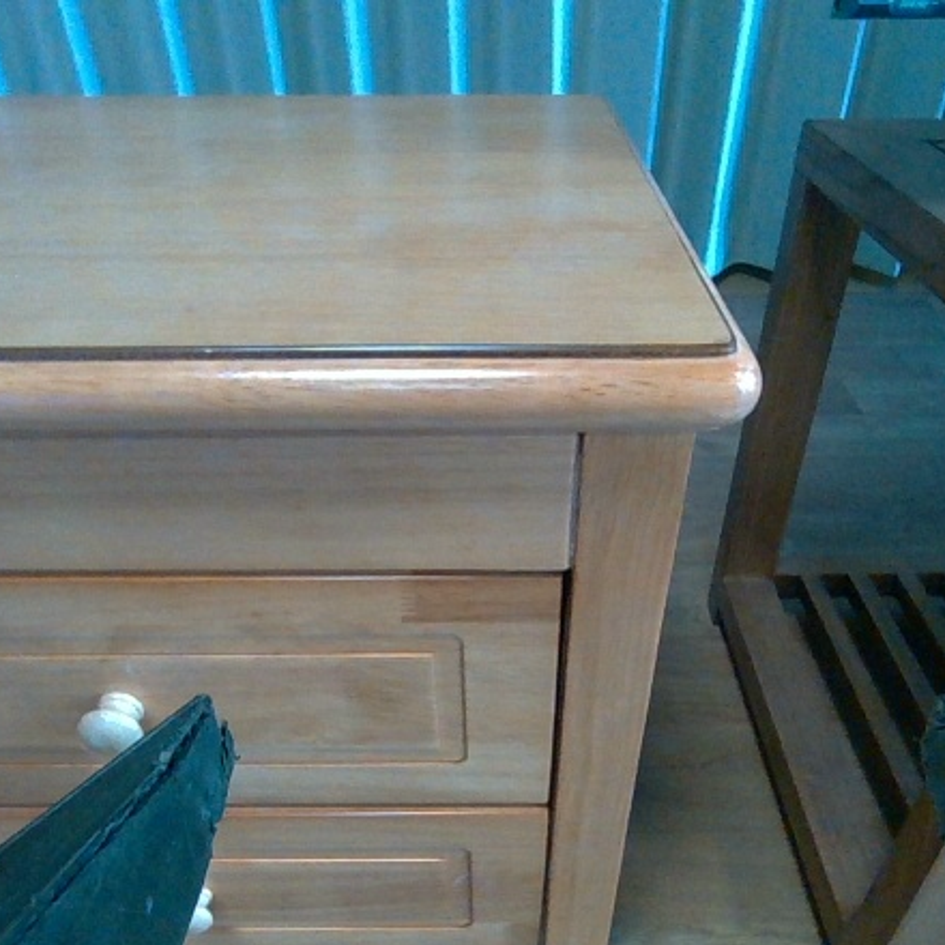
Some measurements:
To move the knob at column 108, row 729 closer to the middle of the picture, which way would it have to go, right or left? right
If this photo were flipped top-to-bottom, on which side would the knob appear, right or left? left
